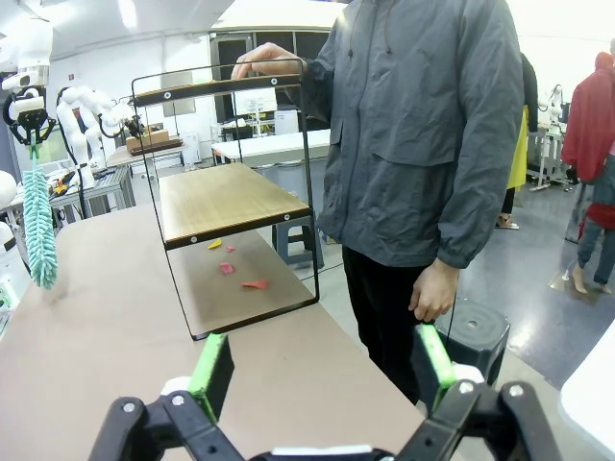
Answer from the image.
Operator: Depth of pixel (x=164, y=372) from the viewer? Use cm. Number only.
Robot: 41.8
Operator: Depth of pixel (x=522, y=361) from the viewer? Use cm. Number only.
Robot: 135.1
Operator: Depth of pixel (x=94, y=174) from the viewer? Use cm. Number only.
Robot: 236.0
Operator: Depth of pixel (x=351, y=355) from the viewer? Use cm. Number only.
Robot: 43.6
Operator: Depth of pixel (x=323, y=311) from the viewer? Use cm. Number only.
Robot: 53.1
